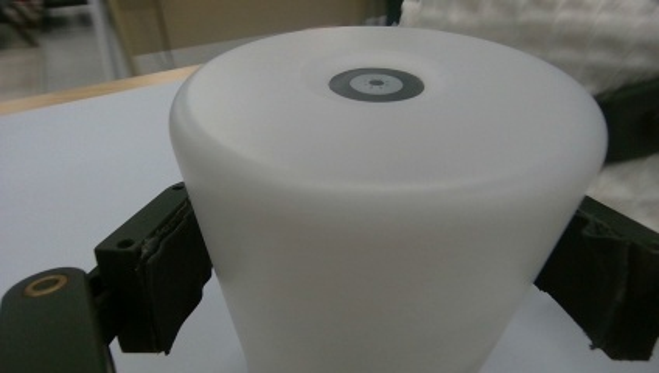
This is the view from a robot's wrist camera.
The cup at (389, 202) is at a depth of 4.3 cm.
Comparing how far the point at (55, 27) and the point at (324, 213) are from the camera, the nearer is the point at (324, 213).
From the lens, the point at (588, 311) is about 6.9 cm away.
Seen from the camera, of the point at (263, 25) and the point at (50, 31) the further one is the point at (50, 31).
